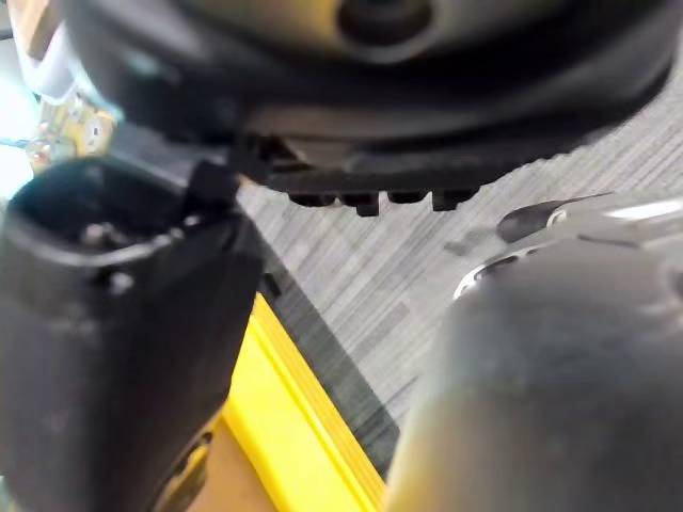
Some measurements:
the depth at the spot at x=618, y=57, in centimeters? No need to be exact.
Close to 5 cm.

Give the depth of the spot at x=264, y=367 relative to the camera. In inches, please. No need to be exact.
Maybe 25 in.

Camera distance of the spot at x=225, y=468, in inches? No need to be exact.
It's 22 in away.

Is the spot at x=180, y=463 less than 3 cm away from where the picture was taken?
no

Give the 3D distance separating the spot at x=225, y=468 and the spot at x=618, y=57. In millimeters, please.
About 693 mm, straight-line.

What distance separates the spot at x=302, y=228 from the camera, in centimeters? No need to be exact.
I'd say 85 cm.

